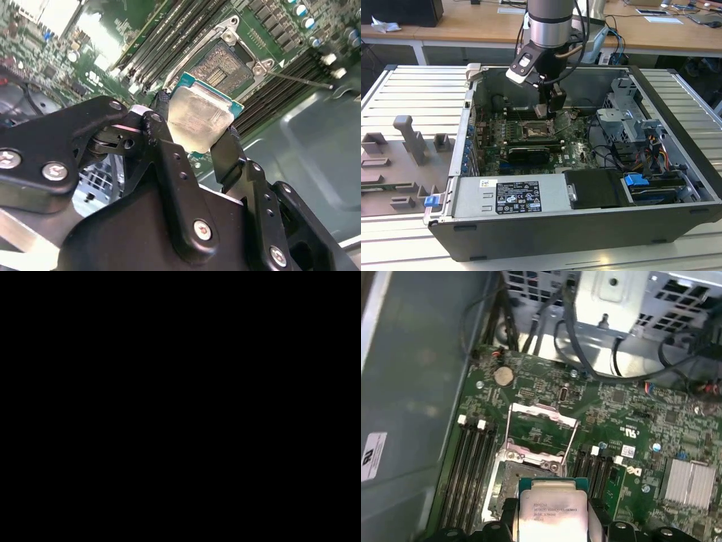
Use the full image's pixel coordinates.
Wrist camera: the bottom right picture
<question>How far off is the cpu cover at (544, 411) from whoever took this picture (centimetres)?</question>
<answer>Roughly 25.6cm.</answer>
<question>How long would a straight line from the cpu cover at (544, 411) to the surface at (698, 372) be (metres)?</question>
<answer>About 0.174m.</answer>
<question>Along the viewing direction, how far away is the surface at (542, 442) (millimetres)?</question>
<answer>Maybe 253mm.</answer>
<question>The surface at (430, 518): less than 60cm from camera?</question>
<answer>Yes.</answer>
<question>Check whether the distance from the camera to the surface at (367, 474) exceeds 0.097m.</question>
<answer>Yes.</answer>
